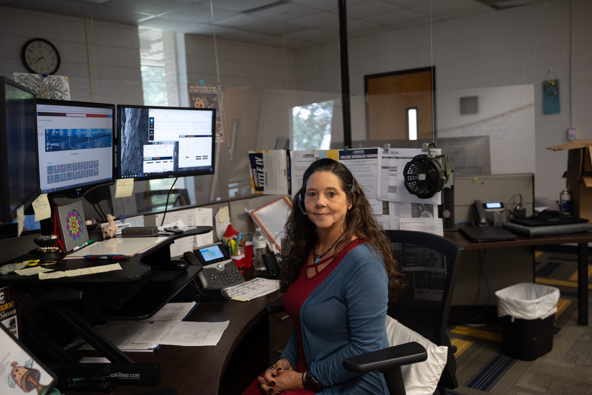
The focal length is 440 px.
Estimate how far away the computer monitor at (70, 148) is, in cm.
147.4
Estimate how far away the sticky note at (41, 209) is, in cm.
134.8
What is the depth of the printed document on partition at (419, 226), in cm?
203.3
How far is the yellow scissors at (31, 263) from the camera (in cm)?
127.5
